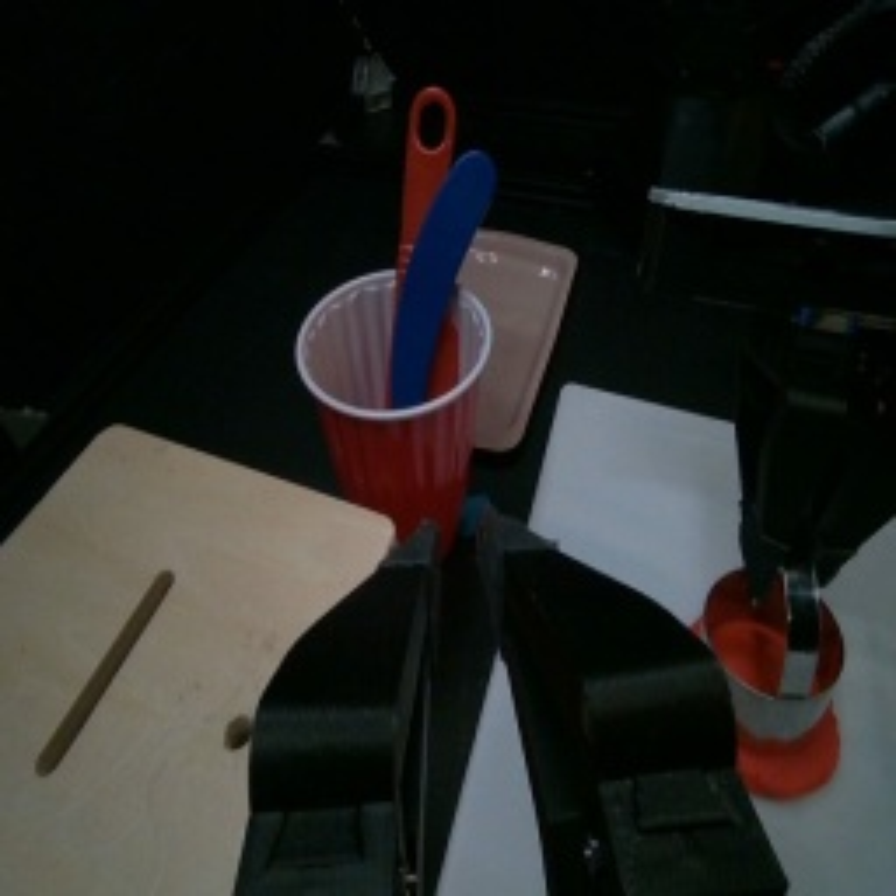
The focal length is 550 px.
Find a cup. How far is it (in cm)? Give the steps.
Location: (407, 463)
Opposite edges: (312, 393), (474, 421)
Apparent span = √((474 - 312)² + (421 - 393)²) = 164 px
Physical span ≈ 7.7 cm
Distance from the camera = focal length · physical span / apparent span = 550 · 7.7 / 164 = 25.8 cm
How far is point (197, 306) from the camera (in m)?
0.491
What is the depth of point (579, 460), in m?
0.357
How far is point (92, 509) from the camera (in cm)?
21.7
